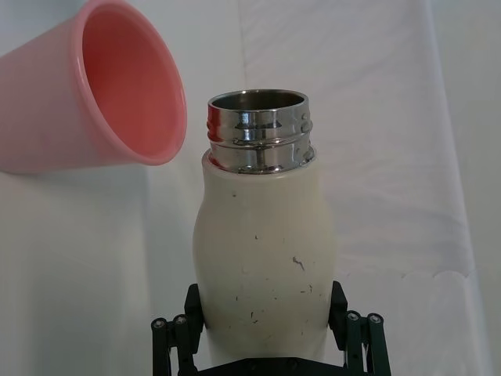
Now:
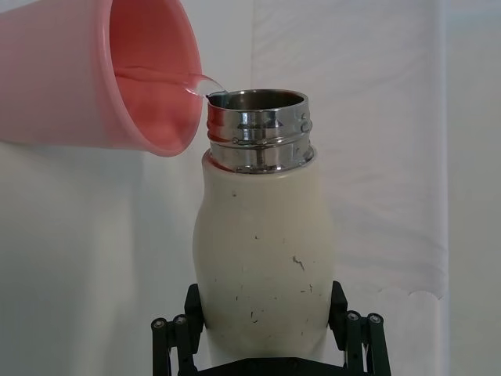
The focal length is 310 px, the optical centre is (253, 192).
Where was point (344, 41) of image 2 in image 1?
[331, 32]
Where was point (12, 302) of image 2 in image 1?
[38, 319]
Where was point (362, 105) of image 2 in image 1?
[359, 92]
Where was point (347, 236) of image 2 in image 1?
[362, 224]
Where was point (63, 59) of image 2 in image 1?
[48, 89]
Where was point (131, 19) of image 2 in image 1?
[109, 44]
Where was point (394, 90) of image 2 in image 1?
[388, 73]
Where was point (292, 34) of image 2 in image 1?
[280, 35]
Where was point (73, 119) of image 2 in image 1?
[66, 142]
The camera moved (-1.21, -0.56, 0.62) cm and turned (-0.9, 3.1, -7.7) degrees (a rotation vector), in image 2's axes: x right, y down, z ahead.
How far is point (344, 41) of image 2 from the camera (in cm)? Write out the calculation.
Match in image 1: (331, 32)
Lens distortion: small
With the camera's turn undone = (331, 32) rotated by (0.9, -3.1, 7.7) degrees = (335, 39)
Disparity in x = 335 − 344 = -9 px, too small to triangulate
Depth by eye ≈ 49.1 cm
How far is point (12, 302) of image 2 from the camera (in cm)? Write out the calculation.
Match in image 1: (38, 319)
Lens distortion: small
With the camera's turn undone = (38, 319) rotated by (0.9, -3.1, 7.7) degrees = (-2, 286)
Disparity in y = 286 − 302 = -16 px
Pixels from centre = 286 − 192 = 94 px
Depth = (focal length × move down − pixels from centre × move ahead) ÷ disparity = (310 × (-0.56) − 94 × 0.62) ÷ (-16) = (-173.6 − 58.28) ÷ (-16) = -231.88 ÷ (-16) = 14.5 cm
